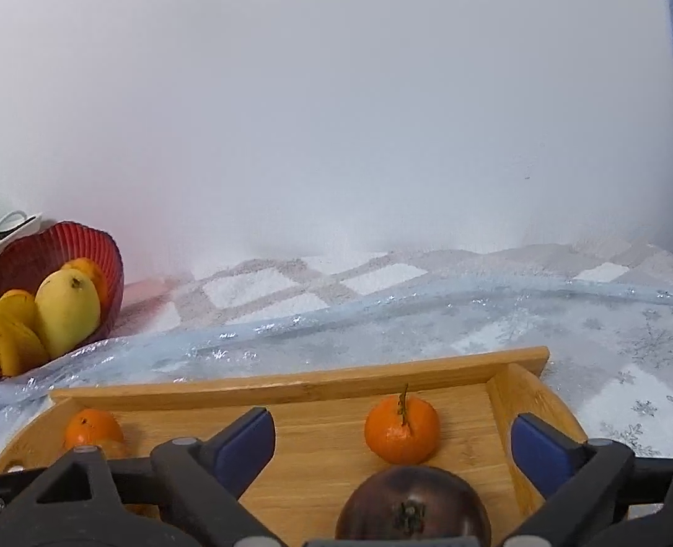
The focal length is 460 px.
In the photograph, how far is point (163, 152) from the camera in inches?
22.66

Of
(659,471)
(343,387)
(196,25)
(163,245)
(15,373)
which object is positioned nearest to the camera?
(659,471)

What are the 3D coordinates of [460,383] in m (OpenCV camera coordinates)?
(0.078, 0.070, 0.282)

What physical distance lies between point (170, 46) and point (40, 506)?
22.87 inches

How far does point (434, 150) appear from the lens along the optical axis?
53.0 cm

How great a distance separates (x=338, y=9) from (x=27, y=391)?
513 mm

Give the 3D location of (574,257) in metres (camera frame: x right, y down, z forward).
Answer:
(0.272, -0.022, 0.482)

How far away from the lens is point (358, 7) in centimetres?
46.7

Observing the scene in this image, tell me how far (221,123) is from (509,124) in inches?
13.77

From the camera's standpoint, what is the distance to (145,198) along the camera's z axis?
1.993 ft

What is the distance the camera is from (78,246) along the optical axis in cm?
51.0

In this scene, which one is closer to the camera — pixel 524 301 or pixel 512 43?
pixel 524 301

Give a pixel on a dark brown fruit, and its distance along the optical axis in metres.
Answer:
(414, 508), 0.161 metres

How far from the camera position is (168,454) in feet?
0.285

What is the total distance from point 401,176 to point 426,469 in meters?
0.425

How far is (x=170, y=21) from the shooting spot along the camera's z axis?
0.496m

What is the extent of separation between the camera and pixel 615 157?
491 millimetres

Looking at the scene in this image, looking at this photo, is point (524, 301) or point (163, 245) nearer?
point (524, 301)

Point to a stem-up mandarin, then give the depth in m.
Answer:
(401, 428), 0.227 m
